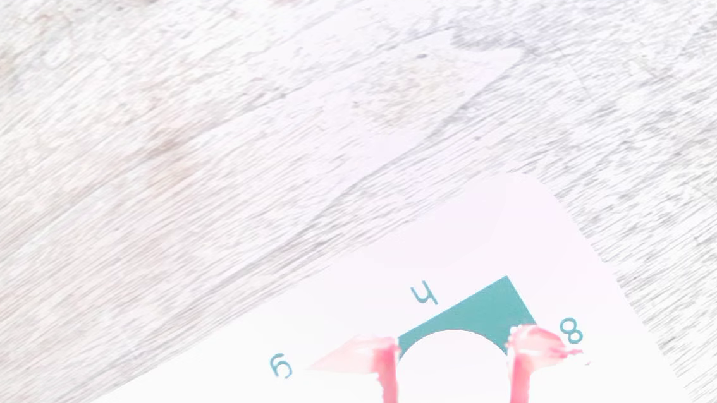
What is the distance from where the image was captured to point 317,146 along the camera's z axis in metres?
0.195

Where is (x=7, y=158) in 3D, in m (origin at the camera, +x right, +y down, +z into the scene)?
(-0.107, -0.013, 0.211)

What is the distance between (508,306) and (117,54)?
13.0cm

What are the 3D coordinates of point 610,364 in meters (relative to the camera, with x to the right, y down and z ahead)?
(0.057, 0.038, 0.167)

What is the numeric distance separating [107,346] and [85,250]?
0.027 m

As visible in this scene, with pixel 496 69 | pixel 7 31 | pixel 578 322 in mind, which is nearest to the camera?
pixel 578 322

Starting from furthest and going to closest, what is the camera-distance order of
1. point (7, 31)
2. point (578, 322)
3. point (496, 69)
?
point (7, 31)
point (496, 69)
point (578, 322)

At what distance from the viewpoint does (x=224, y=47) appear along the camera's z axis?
8.16 inches

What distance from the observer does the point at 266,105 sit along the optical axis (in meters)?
0.200

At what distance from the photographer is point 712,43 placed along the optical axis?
0.608 ft

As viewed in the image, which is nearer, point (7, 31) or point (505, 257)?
point (505, 257)

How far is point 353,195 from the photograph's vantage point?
0.190 metres

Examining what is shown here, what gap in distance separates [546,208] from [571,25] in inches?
1.98

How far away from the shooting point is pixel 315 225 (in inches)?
7.45

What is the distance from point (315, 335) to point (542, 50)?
0.298ft

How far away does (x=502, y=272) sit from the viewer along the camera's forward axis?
0.583 ft

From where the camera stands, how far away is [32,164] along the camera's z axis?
0.209 m

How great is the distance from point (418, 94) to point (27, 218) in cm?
11.6

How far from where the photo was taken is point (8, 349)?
0.639 feet

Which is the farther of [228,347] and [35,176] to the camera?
[35,176]

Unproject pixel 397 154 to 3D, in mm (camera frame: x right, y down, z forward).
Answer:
(9, -11, 191)

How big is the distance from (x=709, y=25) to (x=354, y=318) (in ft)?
0.394
